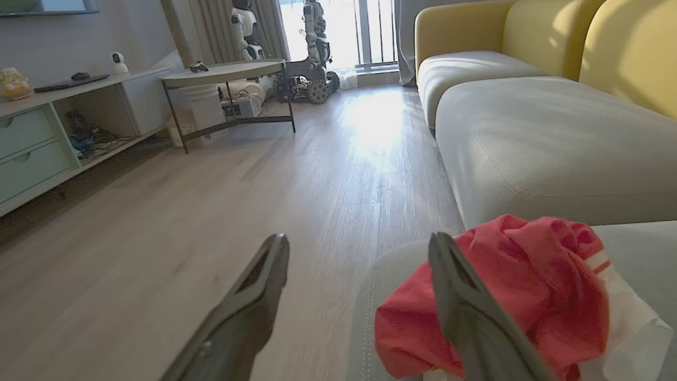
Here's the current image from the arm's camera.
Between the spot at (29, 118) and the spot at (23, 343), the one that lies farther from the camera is the spot at (29, 118).
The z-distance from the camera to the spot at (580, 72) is 55.0 inches.
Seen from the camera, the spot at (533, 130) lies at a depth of 33.6 inches.
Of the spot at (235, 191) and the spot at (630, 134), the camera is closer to the spot at (630, 134).
